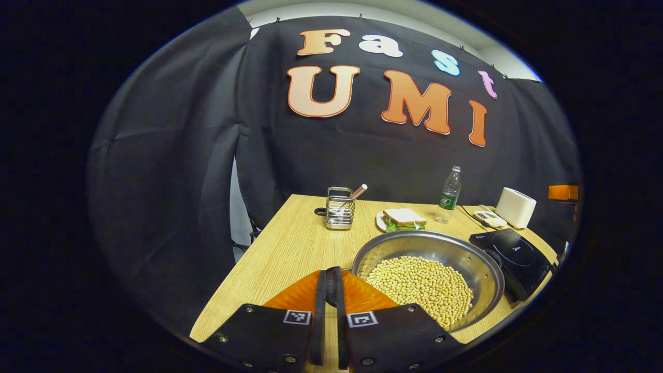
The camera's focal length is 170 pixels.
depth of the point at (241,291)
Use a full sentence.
The camera is separated from the point at (241,291) by 0.184 meters.
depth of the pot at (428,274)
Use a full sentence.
The camera is separated from the pot at (428,274) by 0.235 meters.
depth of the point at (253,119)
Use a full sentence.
The camera is separated from the point at (253,119) by 0.642 meters.
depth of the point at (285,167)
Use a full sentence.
The camera is separated from the point at (285,167) by 0.749 meters.
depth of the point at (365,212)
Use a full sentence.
The camera is separated from the point at (365,212) by 0.543 meters.
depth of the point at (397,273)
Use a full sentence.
The camera is separated from the point at (397,273) by 0.248 meters.
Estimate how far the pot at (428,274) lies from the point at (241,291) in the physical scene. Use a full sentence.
Taking depth into account, the point at (241,291) and the pot at (428,274) are 0.330 meters apart.
